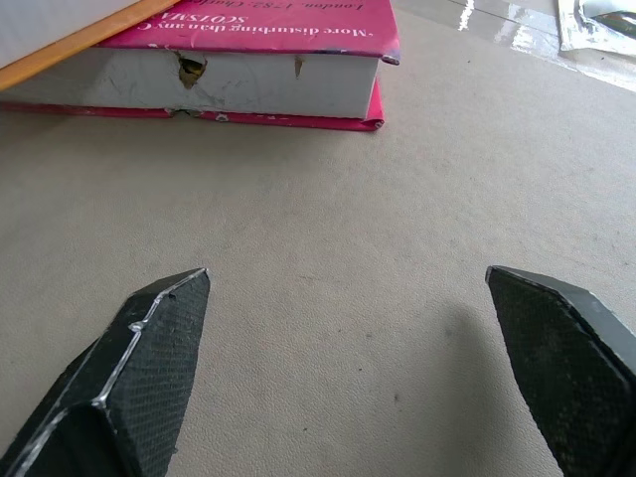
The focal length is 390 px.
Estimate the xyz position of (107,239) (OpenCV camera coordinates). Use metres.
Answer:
(-0.065, 0.001, 0.123)

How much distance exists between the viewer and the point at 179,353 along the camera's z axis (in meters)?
0.079

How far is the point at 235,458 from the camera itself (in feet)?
0.282

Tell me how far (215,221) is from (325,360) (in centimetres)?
5.9

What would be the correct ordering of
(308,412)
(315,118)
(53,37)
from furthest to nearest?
(315,118) → (53,37) → (308,412)

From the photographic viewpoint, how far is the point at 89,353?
62 mm

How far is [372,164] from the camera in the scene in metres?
0.153

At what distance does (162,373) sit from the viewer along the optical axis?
0.235 ft

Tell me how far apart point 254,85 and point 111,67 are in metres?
0.054

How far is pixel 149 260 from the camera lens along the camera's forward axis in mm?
119

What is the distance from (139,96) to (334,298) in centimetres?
11.5

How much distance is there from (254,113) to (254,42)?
3.0cm

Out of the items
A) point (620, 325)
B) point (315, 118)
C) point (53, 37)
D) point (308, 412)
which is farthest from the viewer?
point (315, 118)

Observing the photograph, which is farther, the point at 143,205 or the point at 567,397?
the point at 143,205

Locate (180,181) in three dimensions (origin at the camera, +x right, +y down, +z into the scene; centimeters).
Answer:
(-4.8, -2.1, 14.2)

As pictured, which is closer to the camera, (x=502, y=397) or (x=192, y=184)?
(x=502, y=397)

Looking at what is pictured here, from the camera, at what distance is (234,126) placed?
165 millimetres

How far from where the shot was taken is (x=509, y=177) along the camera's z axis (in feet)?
0.500

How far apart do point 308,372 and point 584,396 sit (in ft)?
0.192

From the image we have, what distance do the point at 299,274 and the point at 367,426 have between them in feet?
0.150

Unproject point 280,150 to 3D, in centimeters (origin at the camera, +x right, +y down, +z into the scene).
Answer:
(-1.3, -3.5, 15.7)

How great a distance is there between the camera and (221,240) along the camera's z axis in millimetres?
125

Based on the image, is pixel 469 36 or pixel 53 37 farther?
pixel 469 36
